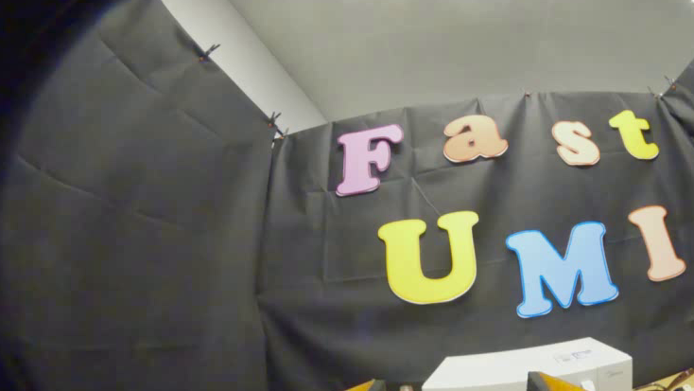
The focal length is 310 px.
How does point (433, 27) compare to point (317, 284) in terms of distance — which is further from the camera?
point (433, 27)

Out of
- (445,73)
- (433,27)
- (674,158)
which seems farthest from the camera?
(445,73)

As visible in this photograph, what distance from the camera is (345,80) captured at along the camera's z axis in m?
2.786

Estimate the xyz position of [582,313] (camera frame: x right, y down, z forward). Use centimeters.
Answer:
(72.3, 41.3, 66.3)

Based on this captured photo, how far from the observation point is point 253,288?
1.075 meters

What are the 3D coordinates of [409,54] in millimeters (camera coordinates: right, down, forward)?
(432, -1433, 2398)

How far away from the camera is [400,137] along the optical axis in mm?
1281

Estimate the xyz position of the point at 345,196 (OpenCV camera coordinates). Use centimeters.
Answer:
(-0.6, 0.4, 121.9)

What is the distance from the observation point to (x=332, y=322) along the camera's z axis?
95.5cm

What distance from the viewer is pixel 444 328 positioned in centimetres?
82.4

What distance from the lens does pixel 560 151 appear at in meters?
0.956

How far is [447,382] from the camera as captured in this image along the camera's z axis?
473mm

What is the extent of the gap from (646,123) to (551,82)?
1.588 m

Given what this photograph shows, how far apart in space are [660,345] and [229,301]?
1496 millimetres

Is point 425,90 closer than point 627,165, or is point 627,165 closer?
point 627,165

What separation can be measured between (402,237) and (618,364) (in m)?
0.801

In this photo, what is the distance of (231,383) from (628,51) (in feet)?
11.296

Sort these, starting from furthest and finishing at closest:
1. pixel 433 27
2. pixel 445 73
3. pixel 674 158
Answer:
pixel 445 73
pixel 433 27
pixel 674 158

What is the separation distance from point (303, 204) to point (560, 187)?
101.2 cm

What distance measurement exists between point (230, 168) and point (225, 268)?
44.2 cm

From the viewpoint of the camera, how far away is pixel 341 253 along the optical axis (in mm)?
1080

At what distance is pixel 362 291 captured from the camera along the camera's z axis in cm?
97.2
